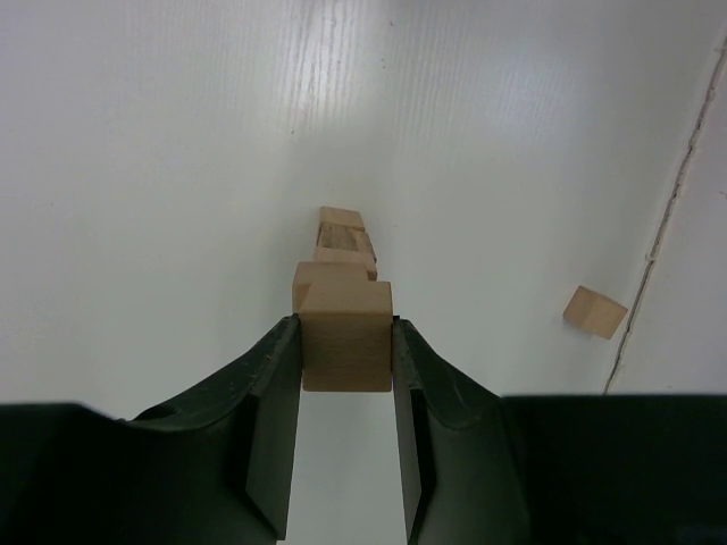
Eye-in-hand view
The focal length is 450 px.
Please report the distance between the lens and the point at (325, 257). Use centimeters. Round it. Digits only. 20
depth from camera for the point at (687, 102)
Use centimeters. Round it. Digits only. 34
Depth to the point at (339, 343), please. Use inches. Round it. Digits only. 6
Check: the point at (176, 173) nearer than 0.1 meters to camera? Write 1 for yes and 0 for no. 0
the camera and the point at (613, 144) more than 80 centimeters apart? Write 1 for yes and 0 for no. 0
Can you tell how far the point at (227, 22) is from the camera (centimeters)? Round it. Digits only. 29
